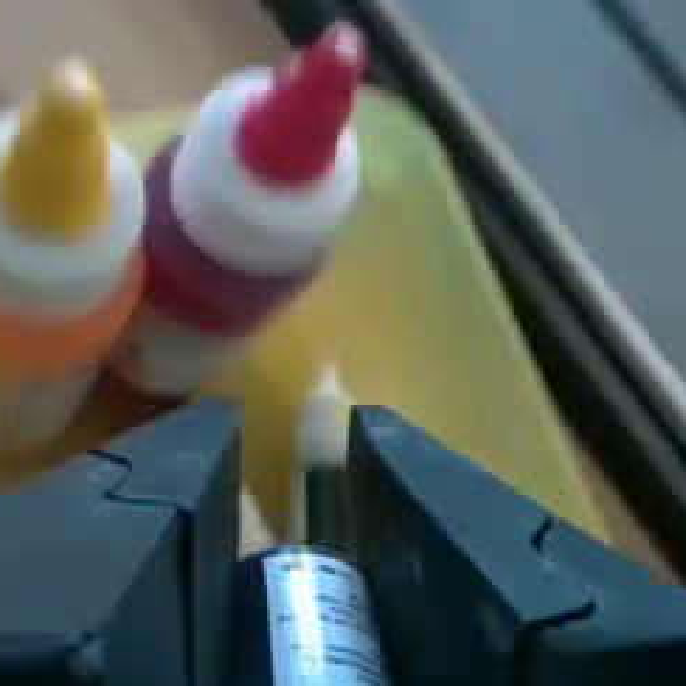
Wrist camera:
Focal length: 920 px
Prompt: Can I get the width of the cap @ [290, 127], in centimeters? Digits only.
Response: 1.2

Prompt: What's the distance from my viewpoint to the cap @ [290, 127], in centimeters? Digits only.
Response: 12.8

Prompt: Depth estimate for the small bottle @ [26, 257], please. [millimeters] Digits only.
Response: 121

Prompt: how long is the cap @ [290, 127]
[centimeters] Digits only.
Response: 2.4

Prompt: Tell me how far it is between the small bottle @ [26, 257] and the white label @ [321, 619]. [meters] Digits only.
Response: 0.061

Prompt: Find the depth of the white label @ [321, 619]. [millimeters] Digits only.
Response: 84

